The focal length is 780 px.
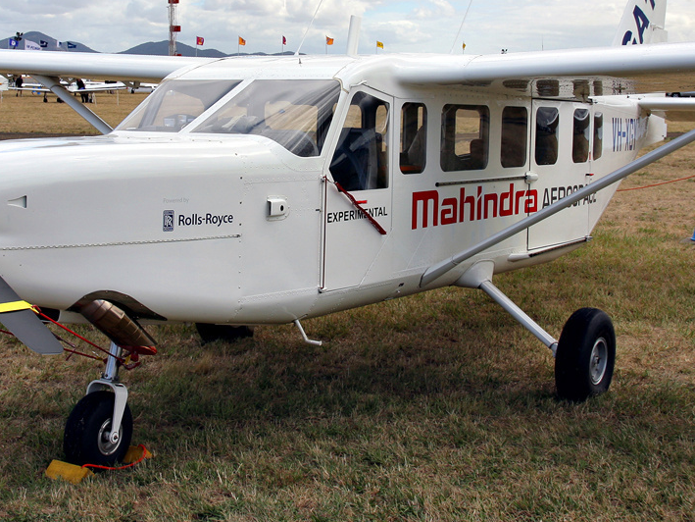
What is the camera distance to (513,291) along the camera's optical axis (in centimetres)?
853

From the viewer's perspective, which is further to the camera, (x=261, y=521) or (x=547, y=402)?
(x=547, y=402)

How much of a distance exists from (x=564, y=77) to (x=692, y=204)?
1008 centimetres

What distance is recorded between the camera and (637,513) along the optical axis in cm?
398

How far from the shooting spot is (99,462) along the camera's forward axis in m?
4.25

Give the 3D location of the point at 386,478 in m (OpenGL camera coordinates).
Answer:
(0.21, -1.16, -4.29)

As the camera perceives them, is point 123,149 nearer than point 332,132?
Yes

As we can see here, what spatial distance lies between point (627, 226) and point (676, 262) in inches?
103

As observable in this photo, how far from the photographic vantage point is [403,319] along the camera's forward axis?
7.44m

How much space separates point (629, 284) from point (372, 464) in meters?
5.17

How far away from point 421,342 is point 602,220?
6770 millimetres

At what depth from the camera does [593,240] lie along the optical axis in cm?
1095

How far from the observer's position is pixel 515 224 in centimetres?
614

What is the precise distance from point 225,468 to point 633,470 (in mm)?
2236

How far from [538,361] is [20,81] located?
3970 cm

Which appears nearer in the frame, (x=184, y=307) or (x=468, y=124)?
(x=184, y=307)

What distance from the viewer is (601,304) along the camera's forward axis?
7907 millimetres

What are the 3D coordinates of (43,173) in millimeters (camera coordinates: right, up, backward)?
(-1422, 411, -3582)

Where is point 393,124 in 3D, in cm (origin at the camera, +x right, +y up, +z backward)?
(31, 93, -526)

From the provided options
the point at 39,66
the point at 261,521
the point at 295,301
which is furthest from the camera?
the point at 39,66

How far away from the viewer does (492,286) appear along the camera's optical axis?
6.31m

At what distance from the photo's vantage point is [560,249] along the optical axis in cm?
737

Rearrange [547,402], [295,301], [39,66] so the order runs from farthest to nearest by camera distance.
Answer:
1. [39,66]
2. [547,402]
3. [295,301]
